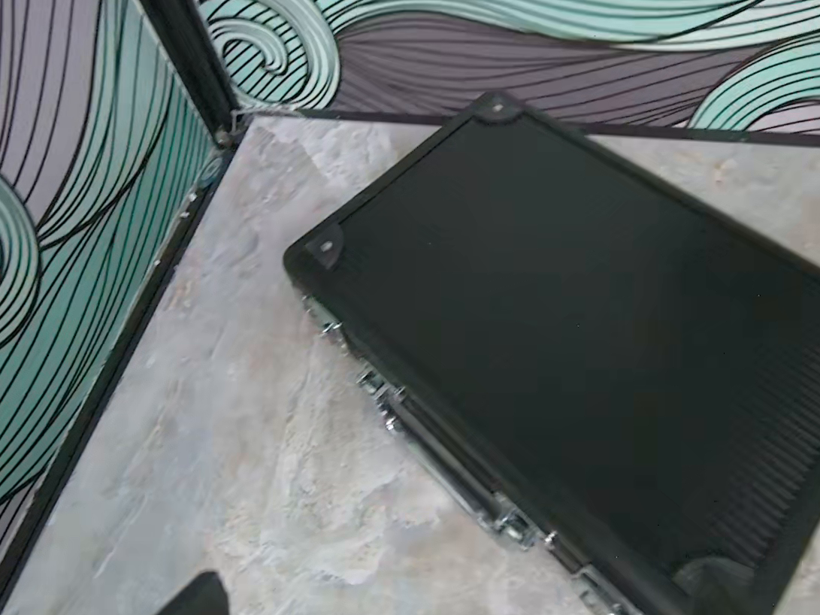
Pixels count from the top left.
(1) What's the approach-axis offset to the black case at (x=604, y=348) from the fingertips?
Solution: 0.172 m
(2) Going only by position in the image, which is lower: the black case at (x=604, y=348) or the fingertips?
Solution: The fingertips
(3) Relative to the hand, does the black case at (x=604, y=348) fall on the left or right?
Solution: Right
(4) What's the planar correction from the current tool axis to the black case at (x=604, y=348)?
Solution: Right: 0.081 m / down: 0.059 m
